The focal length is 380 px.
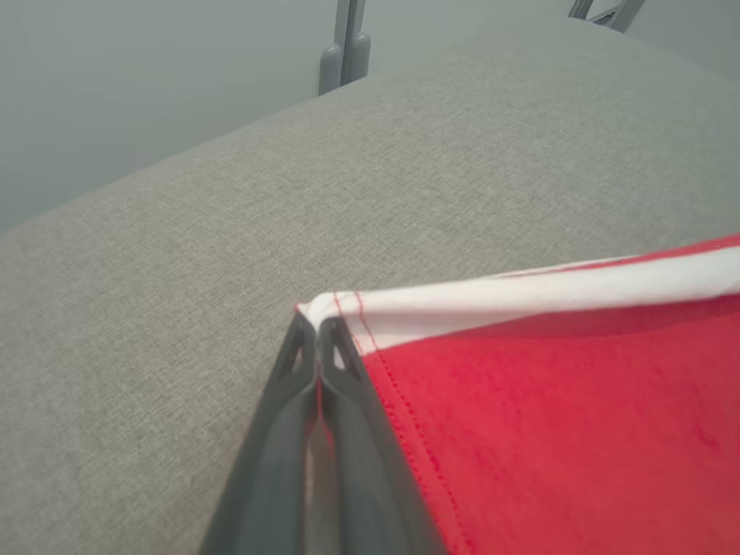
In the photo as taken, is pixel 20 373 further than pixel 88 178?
No

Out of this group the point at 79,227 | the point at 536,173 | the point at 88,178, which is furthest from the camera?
the point at 88,178

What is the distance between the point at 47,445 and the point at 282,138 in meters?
0.192

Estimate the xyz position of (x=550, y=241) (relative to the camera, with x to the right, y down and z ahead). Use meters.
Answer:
(0.099, -0.020, 0.224)

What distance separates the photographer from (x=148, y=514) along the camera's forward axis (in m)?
0.107

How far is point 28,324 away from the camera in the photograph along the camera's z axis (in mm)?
134

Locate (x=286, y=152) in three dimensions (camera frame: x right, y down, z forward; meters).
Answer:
(-0.051, -0.075, 0.223)

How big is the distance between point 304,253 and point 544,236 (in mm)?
138

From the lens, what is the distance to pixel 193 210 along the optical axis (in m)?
0.185

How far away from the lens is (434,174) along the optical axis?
233mm

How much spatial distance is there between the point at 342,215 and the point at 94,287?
0.392 ft

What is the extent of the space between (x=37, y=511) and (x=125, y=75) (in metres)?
0.415

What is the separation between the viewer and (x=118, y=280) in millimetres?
153

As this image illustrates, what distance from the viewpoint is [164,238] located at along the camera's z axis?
170 millimetres

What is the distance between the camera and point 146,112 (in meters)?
0.405

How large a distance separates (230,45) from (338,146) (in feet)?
1.048

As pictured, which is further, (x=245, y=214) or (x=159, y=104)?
(x=159, y=104)

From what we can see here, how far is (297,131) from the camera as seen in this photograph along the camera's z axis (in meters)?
0.237

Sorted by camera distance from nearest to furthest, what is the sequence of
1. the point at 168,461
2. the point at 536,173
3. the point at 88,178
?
the point at 168,461, the point at 536,173, the point at 88,178

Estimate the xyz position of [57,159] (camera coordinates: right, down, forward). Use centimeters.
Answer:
(-33.4, -12.7, 36.1)

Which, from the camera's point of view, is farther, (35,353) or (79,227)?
(79,227)

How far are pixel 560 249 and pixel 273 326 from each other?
16.3 cm

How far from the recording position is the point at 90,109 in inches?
13.98
